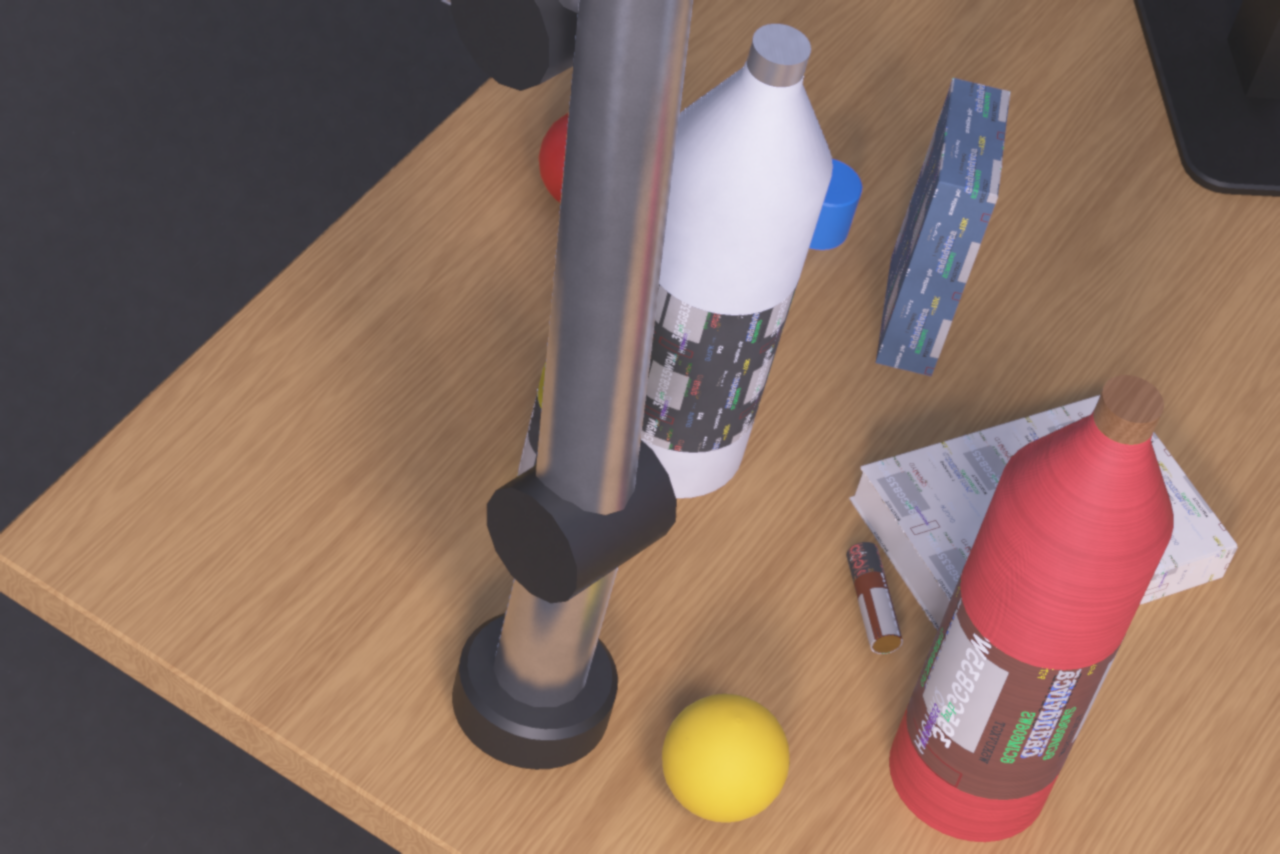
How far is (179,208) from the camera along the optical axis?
2836 millimetres

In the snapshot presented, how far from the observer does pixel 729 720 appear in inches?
69.02

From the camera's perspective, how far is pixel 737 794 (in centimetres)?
175.0

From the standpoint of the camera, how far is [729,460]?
192.6 cm

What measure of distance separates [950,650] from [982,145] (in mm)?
342

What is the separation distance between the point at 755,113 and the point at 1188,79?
579 mm

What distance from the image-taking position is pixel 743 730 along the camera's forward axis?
175.1 centimetres

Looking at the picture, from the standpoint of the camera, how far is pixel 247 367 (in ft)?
6.357

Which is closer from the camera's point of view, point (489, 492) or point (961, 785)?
point (961, 785)

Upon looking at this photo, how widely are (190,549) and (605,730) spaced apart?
24.7 cm

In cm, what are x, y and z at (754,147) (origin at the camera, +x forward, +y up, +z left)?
(174.6, 14.3, -5.9)

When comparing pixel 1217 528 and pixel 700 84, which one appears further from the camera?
pixel 700 84

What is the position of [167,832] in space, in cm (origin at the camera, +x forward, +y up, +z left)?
(243.9, -29.0, 33.7)

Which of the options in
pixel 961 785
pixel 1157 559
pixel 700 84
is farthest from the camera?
pixel 700 84

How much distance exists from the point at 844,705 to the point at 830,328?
27.9cm

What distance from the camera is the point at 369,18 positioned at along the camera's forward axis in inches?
119.16

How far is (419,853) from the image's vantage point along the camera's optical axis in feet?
5.803
